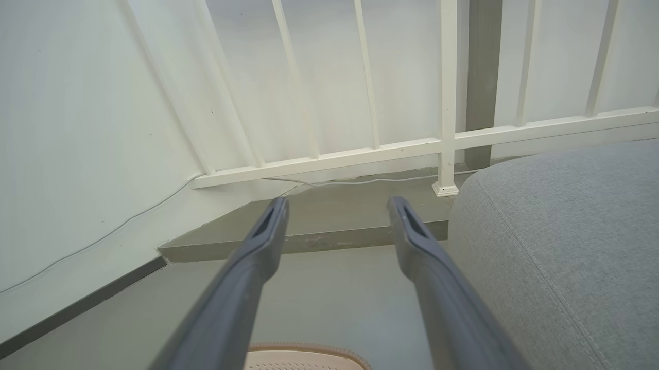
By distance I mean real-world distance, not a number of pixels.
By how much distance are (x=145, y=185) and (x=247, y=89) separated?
47.3 centimetres

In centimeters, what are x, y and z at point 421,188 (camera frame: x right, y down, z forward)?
(30.9, 1.2, 84.1)

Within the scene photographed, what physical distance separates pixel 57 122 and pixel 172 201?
0.369 m

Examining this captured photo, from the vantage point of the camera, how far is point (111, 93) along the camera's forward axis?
68.7cm

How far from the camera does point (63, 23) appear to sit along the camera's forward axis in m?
0.590

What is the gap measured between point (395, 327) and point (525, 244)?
363mm

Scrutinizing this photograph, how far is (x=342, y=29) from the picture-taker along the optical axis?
0.822 meters

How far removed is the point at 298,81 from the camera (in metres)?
0.686

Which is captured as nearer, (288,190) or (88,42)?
(88,42)

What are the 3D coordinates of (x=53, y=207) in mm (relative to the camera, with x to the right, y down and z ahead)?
(-774, 63, 673)

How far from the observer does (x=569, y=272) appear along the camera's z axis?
227 millimetres

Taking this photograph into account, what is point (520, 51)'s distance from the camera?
2.381 ft

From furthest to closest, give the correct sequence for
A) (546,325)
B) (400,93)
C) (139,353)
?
(400,93)
(139,353)
(546,325)

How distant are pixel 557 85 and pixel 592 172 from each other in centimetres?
56.0

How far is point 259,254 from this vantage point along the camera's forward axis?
3.09 inches

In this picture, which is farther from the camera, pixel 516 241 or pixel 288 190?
pixel 288 190

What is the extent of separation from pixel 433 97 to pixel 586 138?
1.713 feet

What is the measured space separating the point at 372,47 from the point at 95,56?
80.4 centimetres

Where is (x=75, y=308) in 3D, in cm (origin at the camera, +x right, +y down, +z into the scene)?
(-81.9, 40.0, 77.0)

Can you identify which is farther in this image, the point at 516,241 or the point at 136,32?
the point at 136,32

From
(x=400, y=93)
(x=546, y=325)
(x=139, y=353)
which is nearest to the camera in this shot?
(x=546, y=325)

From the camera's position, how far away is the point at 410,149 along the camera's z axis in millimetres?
733

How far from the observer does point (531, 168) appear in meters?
0.363
